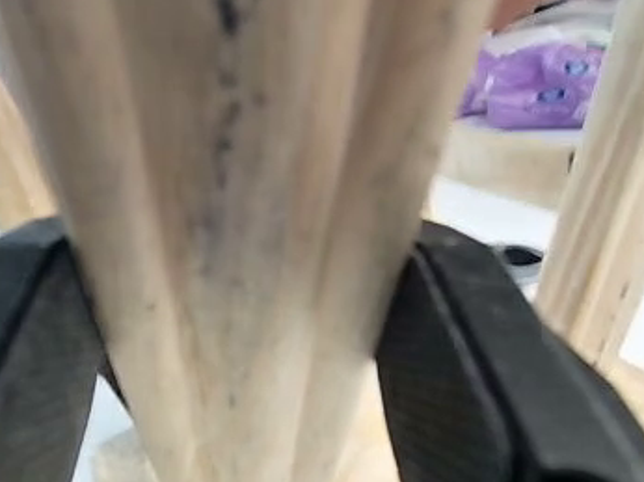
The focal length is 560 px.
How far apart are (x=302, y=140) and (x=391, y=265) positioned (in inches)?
0.92

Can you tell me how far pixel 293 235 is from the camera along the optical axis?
0.07 m

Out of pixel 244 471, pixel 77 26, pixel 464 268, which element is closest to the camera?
pixel 77 26

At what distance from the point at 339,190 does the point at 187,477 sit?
75mm

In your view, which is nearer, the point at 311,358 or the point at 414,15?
the point at 414,15

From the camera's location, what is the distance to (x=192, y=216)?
6.4cm

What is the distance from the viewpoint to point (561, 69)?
59.8cm

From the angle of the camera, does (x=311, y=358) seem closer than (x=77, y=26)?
No

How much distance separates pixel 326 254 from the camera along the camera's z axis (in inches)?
2.86

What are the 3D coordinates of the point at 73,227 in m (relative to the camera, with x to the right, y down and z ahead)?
(-0.030, -0.001, 0.065)

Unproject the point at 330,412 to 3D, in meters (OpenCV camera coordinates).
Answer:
(0.001, 0.029, 0.100)

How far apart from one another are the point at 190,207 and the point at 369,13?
0.092 feet

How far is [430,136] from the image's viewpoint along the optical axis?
0.214 feet

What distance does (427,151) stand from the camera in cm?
6.6

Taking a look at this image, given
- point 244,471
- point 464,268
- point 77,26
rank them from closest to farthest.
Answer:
point 77,26 < point 464,268 < point 244,471

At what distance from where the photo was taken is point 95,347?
0.08 metres

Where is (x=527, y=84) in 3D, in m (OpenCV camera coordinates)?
(0.207, -0.162, 0.618)

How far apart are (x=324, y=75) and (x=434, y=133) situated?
1.5cm

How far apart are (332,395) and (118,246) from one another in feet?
0.15

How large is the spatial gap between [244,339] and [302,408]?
0.077 feet

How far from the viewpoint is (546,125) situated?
0.61 metres

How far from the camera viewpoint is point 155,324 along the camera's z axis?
0.08m

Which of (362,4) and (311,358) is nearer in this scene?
(362,4)
